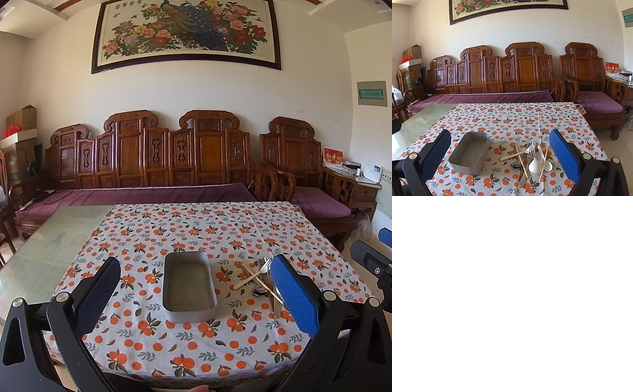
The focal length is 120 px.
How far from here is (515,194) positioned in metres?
0.29

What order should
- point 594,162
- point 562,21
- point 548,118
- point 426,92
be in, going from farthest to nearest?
point 426,92 → point 562,21 → point 548,118 → point 594,162

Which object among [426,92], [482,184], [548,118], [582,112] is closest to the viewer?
[482,184]

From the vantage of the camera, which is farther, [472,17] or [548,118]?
[472,17]

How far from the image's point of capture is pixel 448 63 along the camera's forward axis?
1711 mm

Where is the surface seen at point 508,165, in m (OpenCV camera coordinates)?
(-0.011, 0.257, 0.413)

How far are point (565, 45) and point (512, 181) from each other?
1.63 metres

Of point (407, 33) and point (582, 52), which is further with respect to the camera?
point (407, 33)

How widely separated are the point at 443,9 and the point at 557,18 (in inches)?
73.93

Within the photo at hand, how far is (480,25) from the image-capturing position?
1.49 m

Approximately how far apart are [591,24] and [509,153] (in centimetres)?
189.6

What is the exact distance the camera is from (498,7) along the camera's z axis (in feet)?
4.42

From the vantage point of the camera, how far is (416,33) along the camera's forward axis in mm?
1609

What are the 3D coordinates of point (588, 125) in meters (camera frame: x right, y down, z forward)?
(0.442, 0.157, 0.582)

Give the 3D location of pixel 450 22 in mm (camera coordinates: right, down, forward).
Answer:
(-986, -1239, 1495)

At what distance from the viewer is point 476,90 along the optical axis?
1683 mm

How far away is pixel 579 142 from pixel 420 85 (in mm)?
2196

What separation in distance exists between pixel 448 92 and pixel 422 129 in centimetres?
124.6

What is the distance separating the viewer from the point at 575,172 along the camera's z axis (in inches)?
2.51

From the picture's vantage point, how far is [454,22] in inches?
58.68

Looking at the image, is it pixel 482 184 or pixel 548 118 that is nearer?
pixel 482 184

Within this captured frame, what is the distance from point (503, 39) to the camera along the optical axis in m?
1.53

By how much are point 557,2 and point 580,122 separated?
1.58 metres
